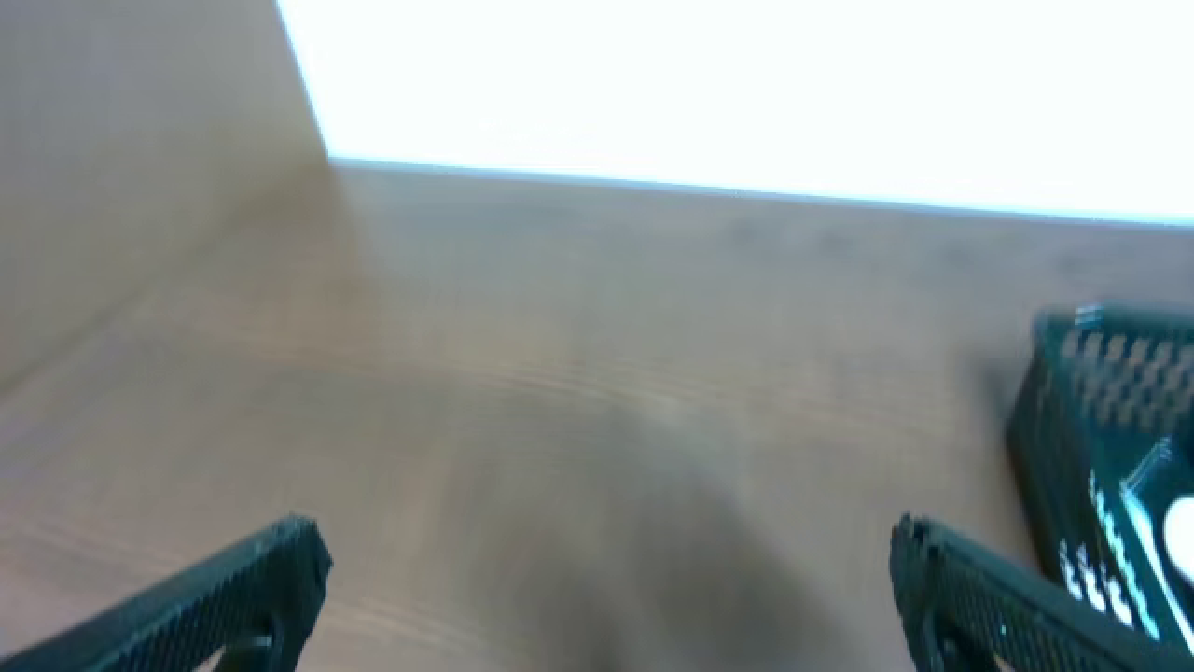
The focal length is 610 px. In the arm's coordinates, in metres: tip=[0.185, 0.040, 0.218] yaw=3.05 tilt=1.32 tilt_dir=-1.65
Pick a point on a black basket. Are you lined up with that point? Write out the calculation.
Black basket: pixel (1116, 361)
Spot straight below the gripper: below the picture
Offset right in the picture ~ 0.307 m
Offset up in the picture ~ 0.217 m
Picture right, in the arm's axes = (cos(yaw), sin(yaw)) = (cos(3.05), sin(3.05)) = (-0.996, 0.091)
Picture up, in the arm's axes = (-sin(yaw), cos(yaw)) = (-0.091, -0.996)
Move = offset right * picture right + offset up * picture up = 0.307 * (-0.996, 0.091) + 0.217 * (-0.091, -0.996) = (-0.326, -0.188) m
New position = tip + move = (0.185, 0.040) + (-0.326, -0.188) = (-0.141, -0.148) m
Length of the move = sqrt((-0.326)**2 + (-0.188)**2) = 0.376 m
Lined up (within 0.02 m)? 0.376 >= 0.02, so no
